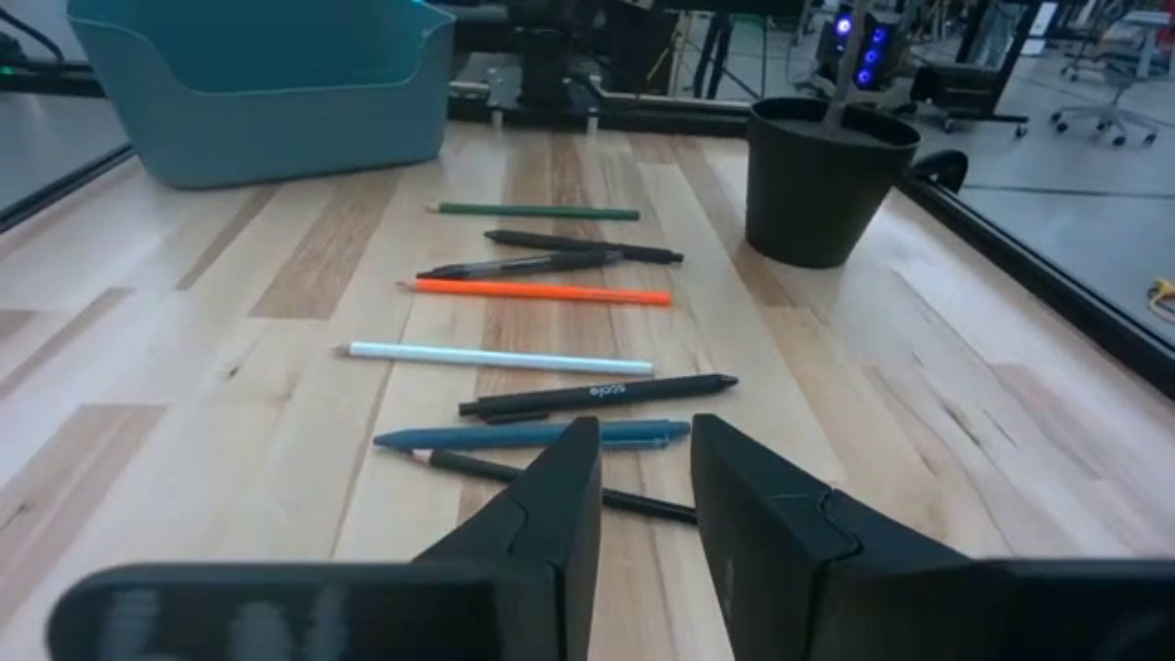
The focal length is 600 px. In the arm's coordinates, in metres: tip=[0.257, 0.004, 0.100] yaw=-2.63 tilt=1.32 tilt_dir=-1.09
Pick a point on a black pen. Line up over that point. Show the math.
Black pen: at (527, 404)
Where the gripper would land: below the image
Error right in the image ~ -0.025 m
Error up in the image ~ 0.139 m
Image right, in the arm's axes = (cos(yaw), sin(yaw)) = (cos(-2.63), sin(-2.63)) = (-0.872, -0.490)
Image up, in the arm's axes = (-sin(yaw), cos(yaw)) = (0.490, -0.872)
Move = error right * image right + error up * image up = -0.025 * (-0.872, -0.490) + 0.139 * (0.490, -0.872) = (0.090, -0.109) m
Target = tip + move = (0.257, 0.004) + (0.090, -0.109) = (0.347, -0.105) m
Length of the move = sqrt(0.090**2 + (-0.109)**2) = 0.141 m
Lined up before moving (within 0.02 m)? 0.141 >= 0.02, so no
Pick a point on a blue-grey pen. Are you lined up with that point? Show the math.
Blue-grey pen: at (634, 434)
Where the gripper would land: below the image
Error right in the image ~ 0.026 m
Error up in the image ~ 0.124 m
Image right, in the arm's axes = (cos(yaw), sin(yaw)) = (cos(-2.63), sin(-2.63)) = (-0.872, -0.490)
Image up, in the arm's axes = (-sin(yaw), cos(yaw)) = (0.490, -0.872)
Move = error right * image right + error up * image up = 0.026 * (-0.872, -0.490) + 0.124 * (0.490, -0.872) = (0.038, -0.121) m
Target = tip + move = (0.257, 0.004) + (0.038, -0.121) = (0.295, -0.117) m
Length of the move = sqrt(0.038**2 + (-0.121)**2) = 0.127 m
Lined up (within 0.02 m)? 0.127 >= 0.02, so no
